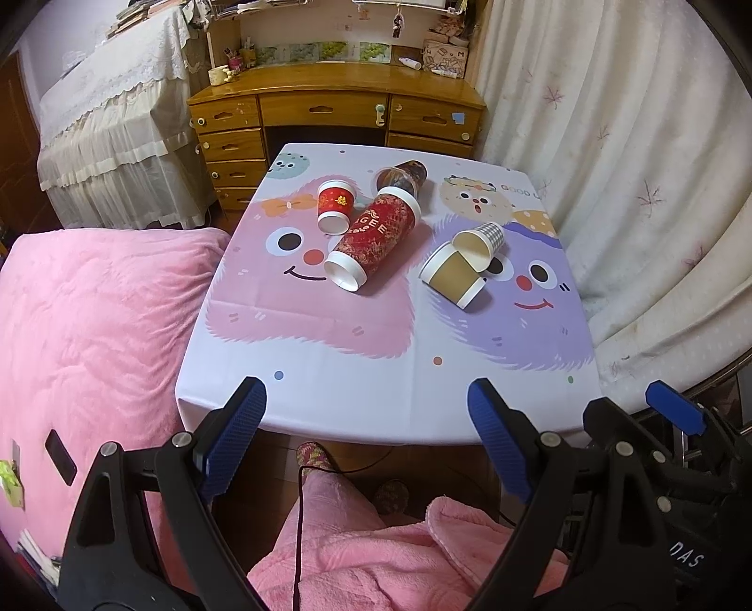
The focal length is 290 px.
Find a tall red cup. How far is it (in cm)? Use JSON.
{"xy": [376, 234], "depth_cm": 41.7}
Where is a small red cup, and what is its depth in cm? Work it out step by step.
Pixel: (335, 207)
Opposite edges: (317, 207), (354, 207)
Size in pixels = 354 - 317 = 37 px
Physical size ≈ 6.4 cm
Distance = focal length · physical size / size in pixels = 290 · 6.4 / 37 = 50.2 cm
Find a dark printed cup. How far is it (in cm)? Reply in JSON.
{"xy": [402, 176], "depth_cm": 48.5}
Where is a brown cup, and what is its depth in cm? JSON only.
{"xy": [453, 278], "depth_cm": 40.6}
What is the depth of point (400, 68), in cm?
107.3
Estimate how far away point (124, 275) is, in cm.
58.9
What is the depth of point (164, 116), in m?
0.857
